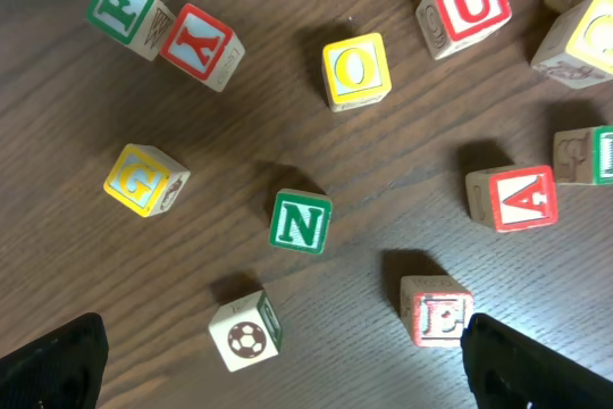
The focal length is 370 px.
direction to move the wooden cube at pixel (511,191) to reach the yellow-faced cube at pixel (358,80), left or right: left
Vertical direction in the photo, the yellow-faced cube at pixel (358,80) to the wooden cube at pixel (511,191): down.
